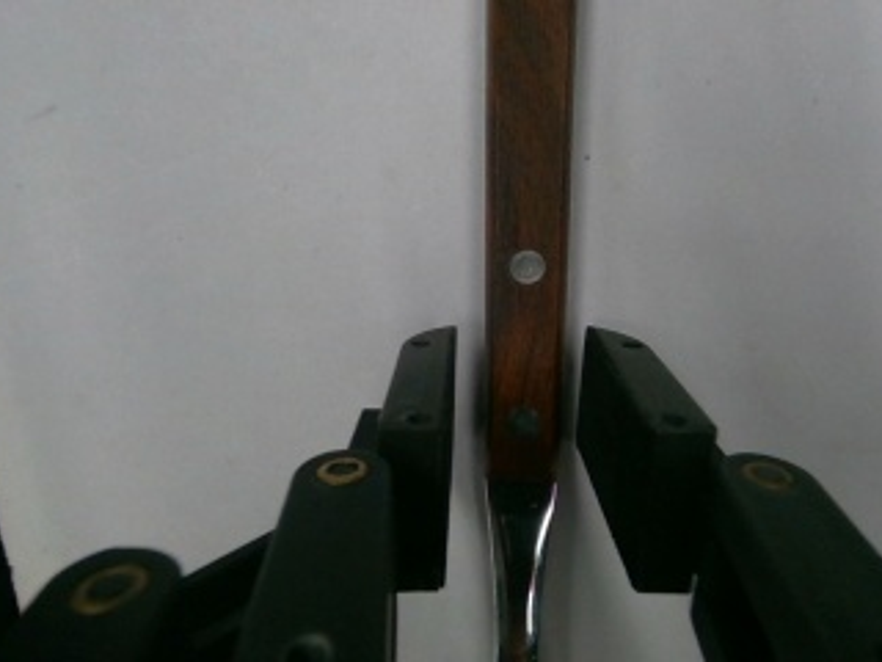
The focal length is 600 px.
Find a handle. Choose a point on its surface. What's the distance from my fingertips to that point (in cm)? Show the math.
Where the fingertips would meet: at (507, 366), depth ≈ 11.2 cm
Handle: at (530, 177), depth ≈ 8.6 cm
Forward = object depth - fingertip depth = 8.6 - 11.2 = -2.6 cm
Right of the fingertips ≈ 0.1 cm
Down from the fingertips ≈ -2.9 cm
Straight-line distance = √(forward² + right² + down²) = √((-2.6)² + 0.1² + (-2.9)²) = 3.9 cm
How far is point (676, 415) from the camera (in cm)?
7.1
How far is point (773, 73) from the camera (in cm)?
10.9
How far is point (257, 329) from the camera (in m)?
0.112
